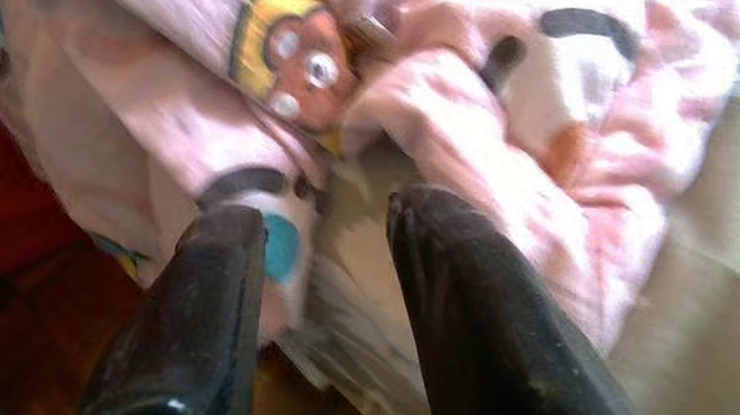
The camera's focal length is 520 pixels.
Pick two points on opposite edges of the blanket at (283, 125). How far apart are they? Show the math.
True size ≈ 31.2 cm
Edge pixels: (22, 125), (713, 125)
Size in pixels = 713 - 22 = 691 px
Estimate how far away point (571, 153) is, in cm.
18.5
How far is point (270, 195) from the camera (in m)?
0.199
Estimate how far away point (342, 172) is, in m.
0.214
